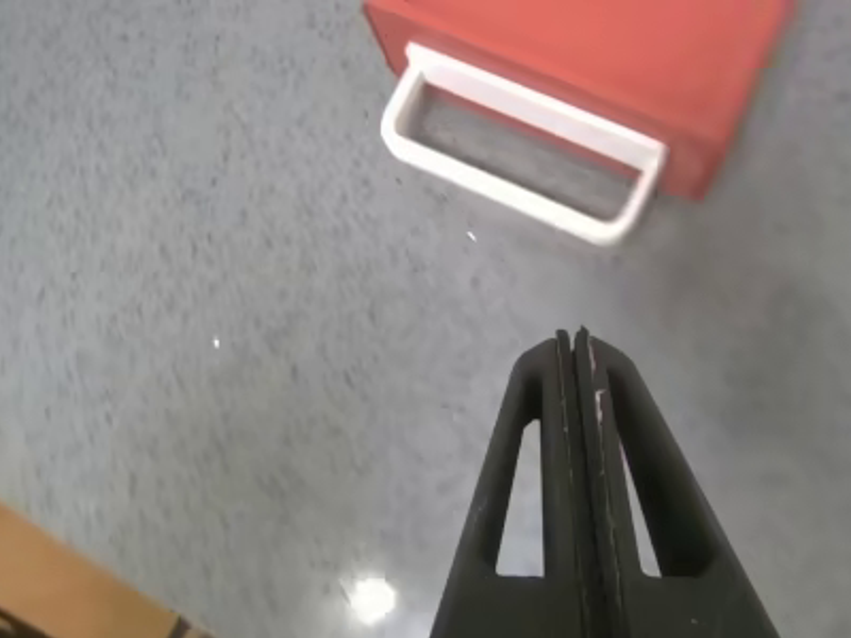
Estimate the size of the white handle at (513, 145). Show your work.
Actual span ≈ 15.1 cm
Edges: (392, 96), (648, 201)
Span in the image = √((648 − 392)² + (201 − 96)²) = 277 px
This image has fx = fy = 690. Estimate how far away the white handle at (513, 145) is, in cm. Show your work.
Depth = focal length × actual span ÷ span in the image = 690 × 15.1 ÷ 277 = 37.6 cm
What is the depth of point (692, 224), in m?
0.398
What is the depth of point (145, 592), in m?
0.403
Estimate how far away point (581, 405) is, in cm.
10.5
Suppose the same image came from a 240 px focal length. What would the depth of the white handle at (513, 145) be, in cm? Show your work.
Depth = focal length × actual span ÷ span in the image = 240 × 15.1 ÷ 277 = 13.1 cm
